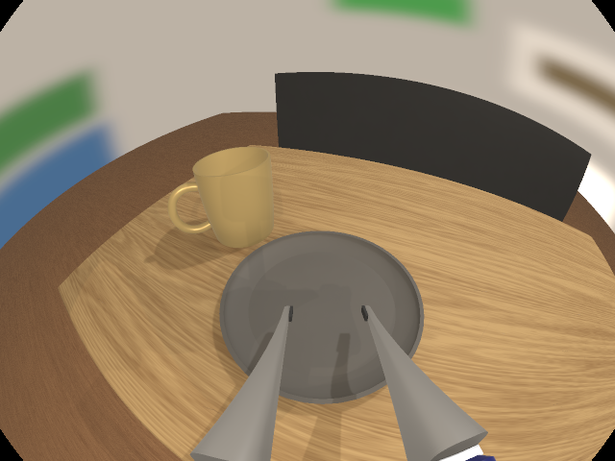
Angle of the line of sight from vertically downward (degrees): 51
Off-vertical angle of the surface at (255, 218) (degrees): 3
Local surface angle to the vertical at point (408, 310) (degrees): 67
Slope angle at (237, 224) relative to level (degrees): 86
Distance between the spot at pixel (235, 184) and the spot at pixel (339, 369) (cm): 17.5
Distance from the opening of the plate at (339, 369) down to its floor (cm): 1.0
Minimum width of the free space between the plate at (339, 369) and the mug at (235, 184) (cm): 1.9
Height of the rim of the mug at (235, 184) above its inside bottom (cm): 8.3
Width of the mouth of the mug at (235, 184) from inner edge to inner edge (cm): 7.9
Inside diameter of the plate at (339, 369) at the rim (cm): 16.6
